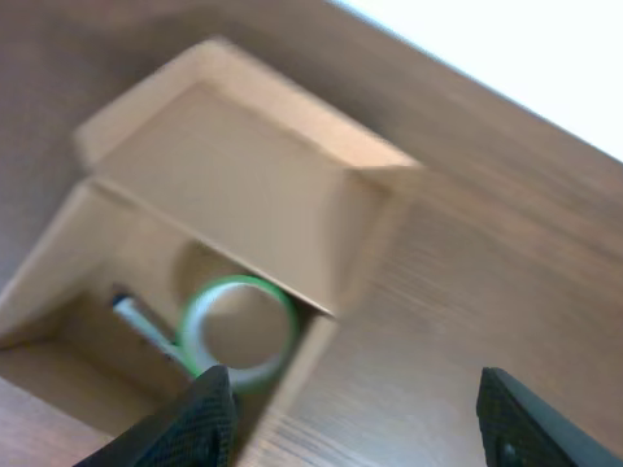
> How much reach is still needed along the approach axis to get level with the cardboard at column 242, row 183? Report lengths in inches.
~9.6 inches
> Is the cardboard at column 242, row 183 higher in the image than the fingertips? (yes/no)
yes
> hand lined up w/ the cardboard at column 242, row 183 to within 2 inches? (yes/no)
no
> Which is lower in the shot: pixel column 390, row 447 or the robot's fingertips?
pixel column 390, row 447
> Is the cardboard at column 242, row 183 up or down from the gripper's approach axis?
down
